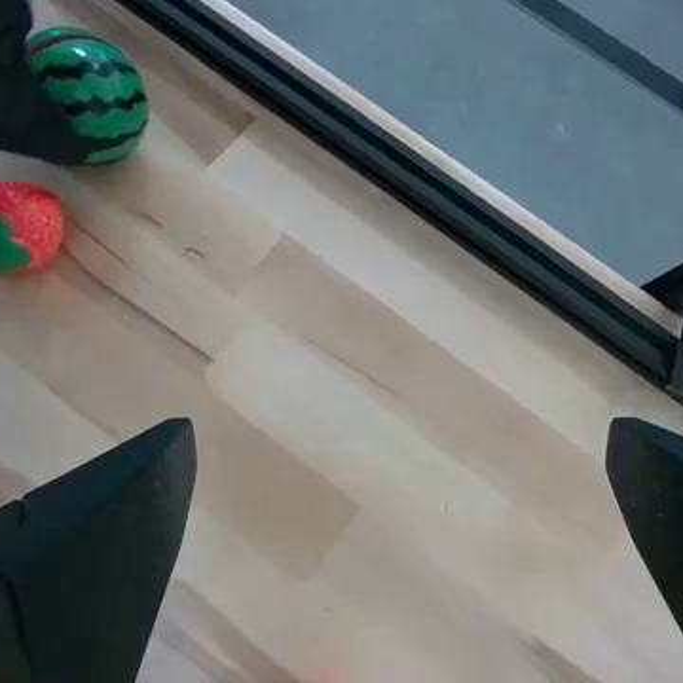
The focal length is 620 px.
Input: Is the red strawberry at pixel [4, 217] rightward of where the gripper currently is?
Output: no
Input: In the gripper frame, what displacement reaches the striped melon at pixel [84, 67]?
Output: 13.6 centimetres left / 7.3 centimetres up / 20.6 centimetres forward
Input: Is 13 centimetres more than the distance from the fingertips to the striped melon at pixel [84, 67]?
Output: no
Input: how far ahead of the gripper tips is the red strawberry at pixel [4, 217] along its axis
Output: around 17.1 centimetres
